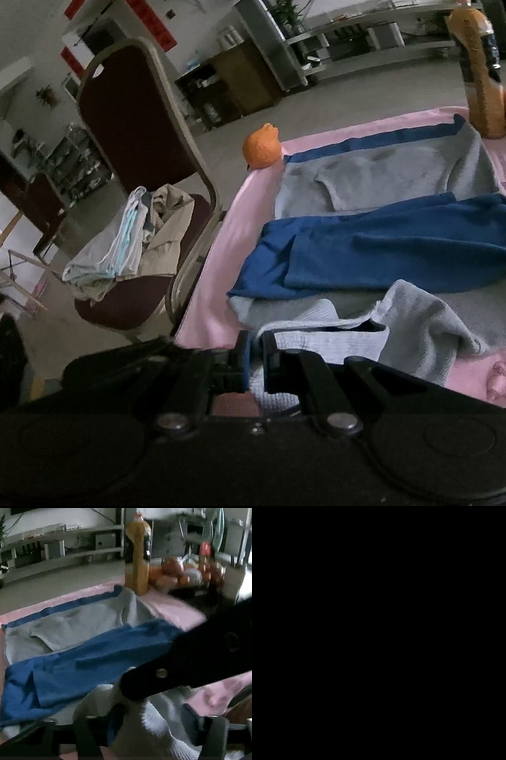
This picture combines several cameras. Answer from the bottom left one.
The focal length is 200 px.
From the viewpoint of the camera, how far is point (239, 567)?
630 millimetres

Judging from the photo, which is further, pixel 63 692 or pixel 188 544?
pixel 188 544

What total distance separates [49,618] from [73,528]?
6.864 ft

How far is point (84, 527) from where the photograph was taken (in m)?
2.212

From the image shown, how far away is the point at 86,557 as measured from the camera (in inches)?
94.50

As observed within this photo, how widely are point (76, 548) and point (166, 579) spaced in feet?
6.701

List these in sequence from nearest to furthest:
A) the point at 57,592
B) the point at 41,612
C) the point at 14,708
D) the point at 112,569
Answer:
the point at 14,708, the point at 41,612, the point at 57,592, the point at 112,569

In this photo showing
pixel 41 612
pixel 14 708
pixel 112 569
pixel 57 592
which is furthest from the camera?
pixel 112 569

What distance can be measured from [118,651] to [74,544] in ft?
7.612

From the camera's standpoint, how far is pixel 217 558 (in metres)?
2.561

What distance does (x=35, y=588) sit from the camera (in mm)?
1876

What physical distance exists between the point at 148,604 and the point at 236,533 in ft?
8.897

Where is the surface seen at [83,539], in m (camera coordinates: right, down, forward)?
(-0.576, -1.223, 2.292)

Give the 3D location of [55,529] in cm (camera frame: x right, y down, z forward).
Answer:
(-86.4, -126.3, 202.7)

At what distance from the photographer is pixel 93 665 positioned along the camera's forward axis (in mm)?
397

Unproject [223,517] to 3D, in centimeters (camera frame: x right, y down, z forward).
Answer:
(95.7, -128.0, 164.7)

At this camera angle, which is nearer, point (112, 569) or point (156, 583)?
point (156, 583)

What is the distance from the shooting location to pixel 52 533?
1.977m

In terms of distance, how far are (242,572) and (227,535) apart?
2535 millimetres

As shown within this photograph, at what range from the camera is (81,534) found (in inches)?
88.72

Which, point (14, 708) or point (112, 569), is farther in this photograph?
point (112, 569)

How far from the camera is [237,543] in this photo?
2395 millimetres

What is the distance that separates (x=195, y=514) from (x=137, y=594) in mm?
2597
